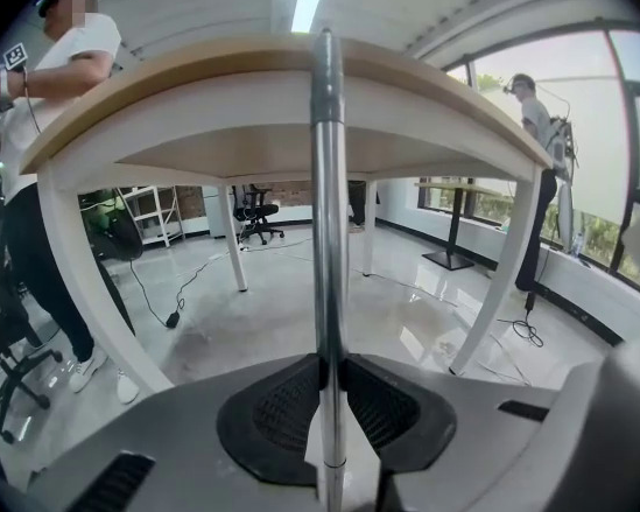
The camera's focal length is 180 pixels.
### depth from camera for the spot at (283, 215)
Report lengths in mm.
3019 mm.

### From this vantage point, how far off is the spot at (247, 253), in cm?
171 cm.

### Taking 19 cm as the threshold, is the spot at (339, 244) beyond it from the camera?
No.

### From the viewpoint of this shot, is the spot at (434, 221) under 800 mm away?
No.

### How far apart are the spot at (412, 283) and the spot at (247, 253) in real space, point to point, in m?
1.49 m.

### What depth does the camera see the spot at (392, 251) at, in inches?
66 in.

